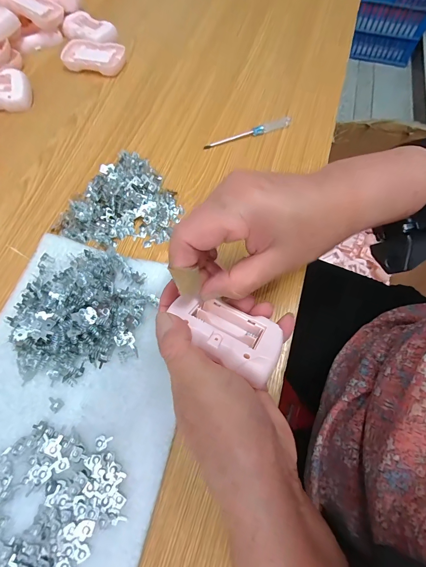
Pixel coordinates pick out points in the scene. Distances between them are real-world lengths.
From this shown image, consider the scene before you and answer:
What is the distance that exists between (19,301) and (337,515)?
363 millimetres

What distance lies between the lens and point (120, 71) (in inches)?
16.74

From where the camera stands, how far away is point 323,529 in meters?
0.173

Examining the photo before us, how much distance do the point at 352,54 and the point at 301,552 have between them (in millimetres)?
2278

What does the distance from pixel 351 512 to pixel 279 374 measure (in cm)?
14.1

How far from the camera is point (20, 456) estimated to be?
22.5cm

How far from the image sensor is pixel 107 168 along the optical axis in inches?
13.42

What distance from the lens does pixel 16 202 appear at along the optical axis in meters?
0.333

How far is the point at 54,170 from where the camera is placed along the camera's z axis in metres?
0.352

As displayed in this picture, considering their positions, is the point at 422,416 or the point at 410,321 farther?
the point at 410,321

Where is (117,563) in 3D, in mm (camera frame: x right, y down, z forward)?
(-67, 196, 201)

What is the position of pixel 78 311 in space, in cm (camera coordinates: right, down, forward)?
(-11.4, 2.4, 24.4)

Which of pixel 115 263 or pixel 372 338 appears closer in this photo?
pixel 115 263

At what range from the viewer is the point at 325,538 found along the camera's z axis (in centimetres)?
16.8

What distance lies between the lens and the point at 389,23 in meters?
1.485

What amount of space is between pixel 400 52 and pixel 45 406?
7.656ft

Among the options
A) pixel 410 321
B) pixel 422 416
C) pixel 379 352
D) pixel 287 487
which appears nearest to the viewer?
pixel 287 487

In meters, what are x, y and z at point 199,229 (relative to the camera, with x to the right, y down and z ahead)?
(-0.008, -0.032, 0.169)

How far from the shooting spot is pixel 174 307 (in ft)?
0.704

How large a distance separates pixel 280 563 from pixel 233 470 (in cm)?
4.8

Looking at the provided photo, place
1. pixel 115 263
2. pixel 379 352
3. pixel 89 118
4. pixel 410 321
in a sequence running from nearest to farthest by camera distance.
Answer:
pixel 115 263
pixel 379 352
pixel 410 321
pixel 89 118

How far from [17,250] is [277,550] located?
0.336m

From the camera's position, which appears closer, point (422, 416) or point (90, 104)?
point (422, 416)
